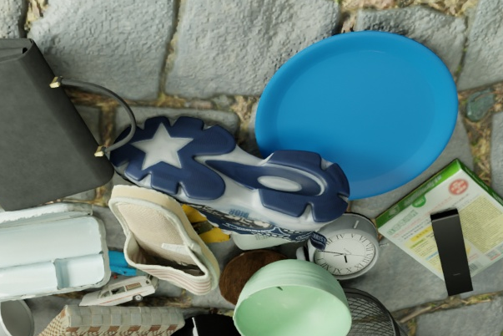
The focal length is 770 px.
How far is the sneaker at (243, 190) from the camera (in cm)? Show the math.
Edges: (119, 147), (343, 213)
True size across the view ≈ 26.8 cm
Apparent size = sqrt((343 - 119)^2 + (213 - 147)^2) = 234 px
Depth = focal length * true size / apparent size = 770 * 26.8 / 234 = 88.2 cm
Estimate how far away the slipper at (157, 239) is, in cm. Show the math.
Edges: (113, 187), (216, 287)
True size across the view ≈ 17.0 cm
Apparent size = sqrt((216 - 113)^2 + (287 - 187)^2) = 144 px
Depth = focal length * true size / apparent size = 770 * 17.0 / 144 = 90.9 cm
